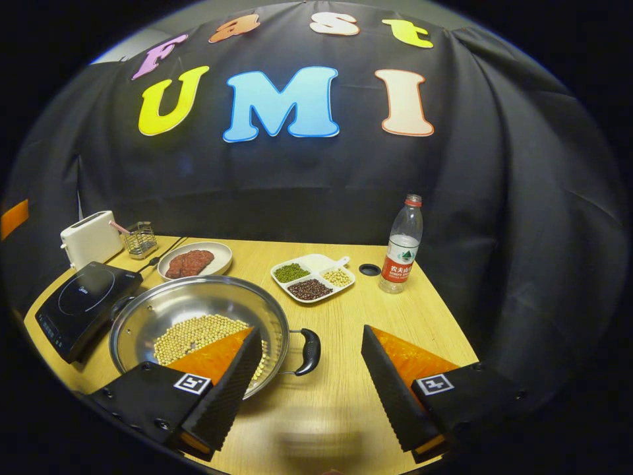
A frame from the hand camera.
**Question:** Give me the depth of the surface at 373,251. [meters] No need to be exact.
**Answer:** 0.64 m

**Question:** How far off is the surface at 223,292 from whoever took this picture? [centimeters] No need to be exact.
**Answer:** 35 cm

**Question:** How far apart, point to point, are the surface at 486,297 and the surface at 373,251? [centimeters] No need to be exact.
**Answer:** 46 cm

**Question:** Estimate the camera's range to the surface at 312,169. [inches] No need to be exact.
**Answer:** 24 in

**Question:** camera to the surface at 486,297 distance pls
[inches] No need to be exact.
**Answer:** 21 in

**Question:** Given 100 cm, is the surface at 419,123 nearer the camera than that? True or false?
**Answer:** True

